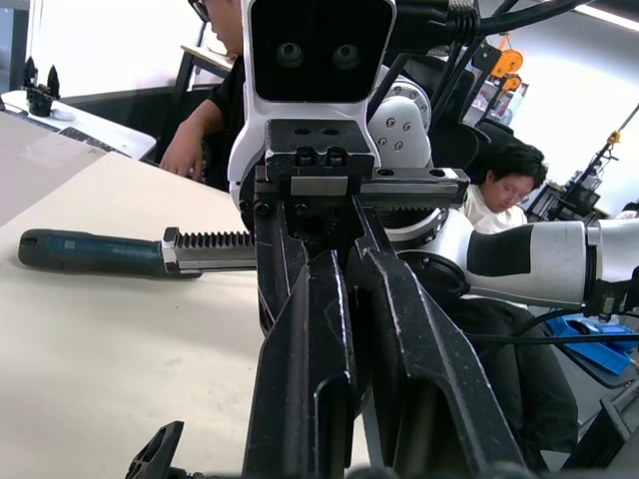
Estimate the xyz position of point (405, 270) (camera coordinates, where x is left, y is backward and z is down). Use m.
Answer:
(-0.017, -0.077, 0.007)

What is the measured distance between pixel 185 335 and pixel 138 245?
101 millimetres

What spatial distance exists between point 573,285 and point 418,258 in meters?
0.111

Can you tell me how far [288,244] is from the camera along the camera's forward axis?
10.9cm

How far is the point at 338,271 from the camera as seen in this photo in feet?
0.247

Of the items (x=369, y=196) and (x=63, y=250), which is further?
(x=63, y=250)

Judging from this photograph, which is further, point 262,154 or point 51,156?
point 51,156

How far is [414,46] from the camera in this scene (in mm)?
128

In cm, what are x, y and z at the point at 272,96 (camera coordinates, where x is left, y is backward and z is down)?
(1.6, -13.8, -4.9)

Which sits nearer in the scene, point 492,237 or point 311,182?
point 311,182

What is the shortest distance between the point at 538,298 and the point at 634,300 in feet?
0.189

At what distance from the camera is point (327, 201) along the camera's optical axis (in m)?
0.130

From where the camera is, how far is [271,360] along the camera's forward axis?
0.062m

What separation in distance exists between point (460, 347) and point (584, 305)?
280 millimetres

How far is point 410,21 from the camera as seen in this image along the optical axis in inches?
4.78

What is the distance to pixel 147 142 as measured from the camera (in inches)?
38.84

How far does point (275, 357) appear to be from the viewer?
0.062 meters

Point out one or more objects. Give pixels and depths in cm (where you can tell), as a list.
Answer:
- teal handle (91, 251): 35.9 cm
- table (130, 339)
